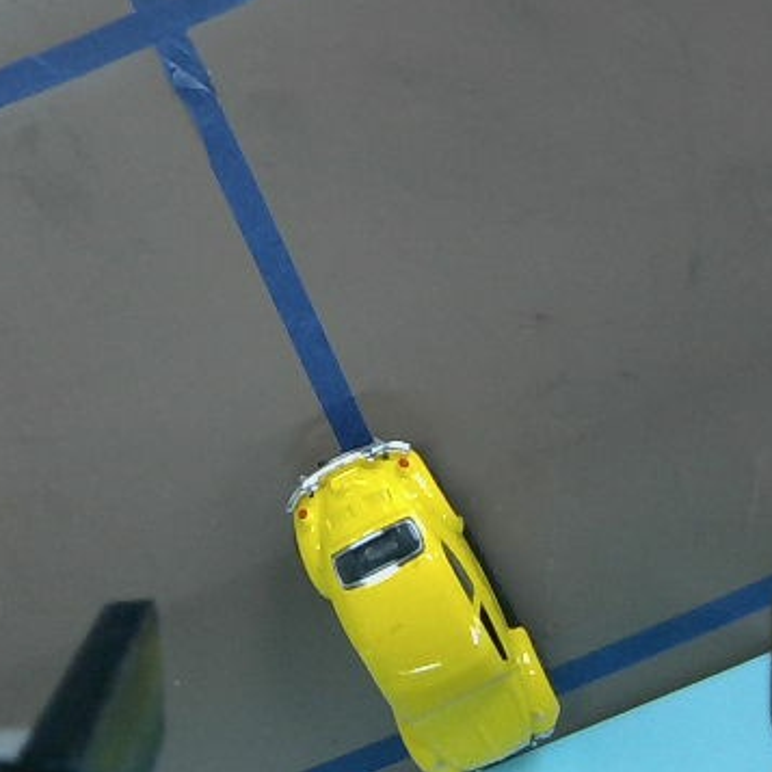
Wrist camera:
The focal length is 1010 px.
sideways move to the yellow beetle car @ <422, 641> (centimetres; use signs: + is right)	-0.2
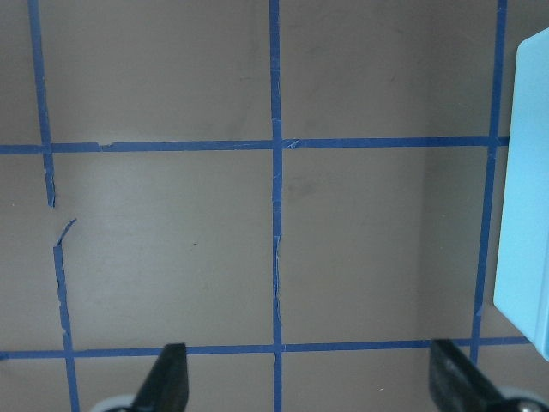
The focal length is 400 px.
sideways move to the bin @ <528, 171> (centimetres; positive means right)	24.2
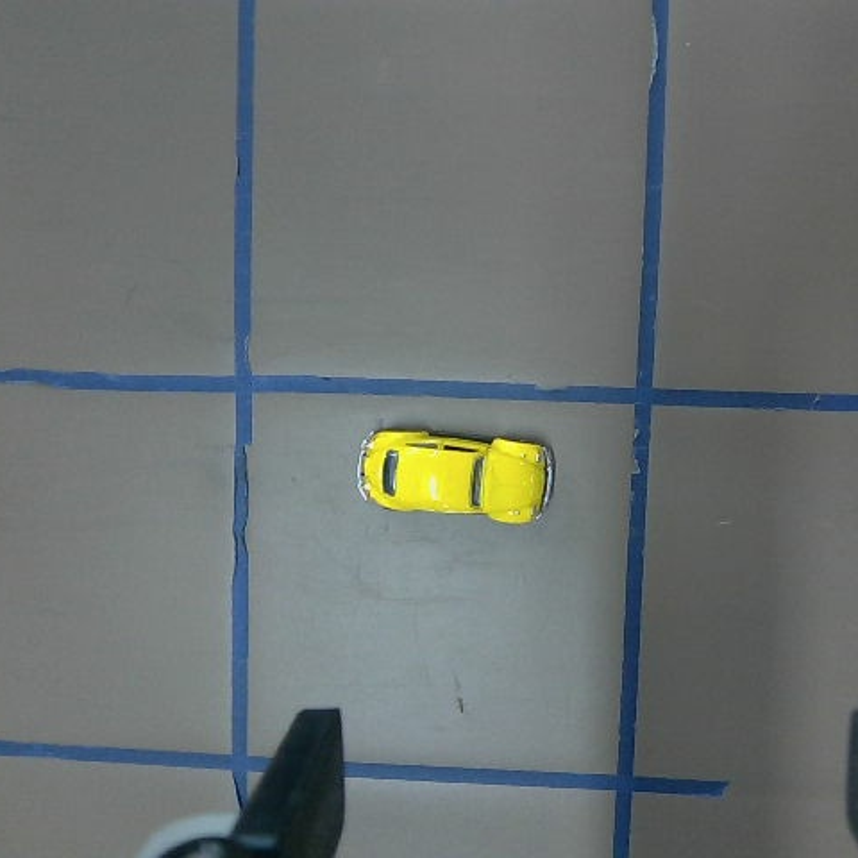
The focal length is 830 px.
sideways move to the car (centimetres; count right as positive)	-5.1
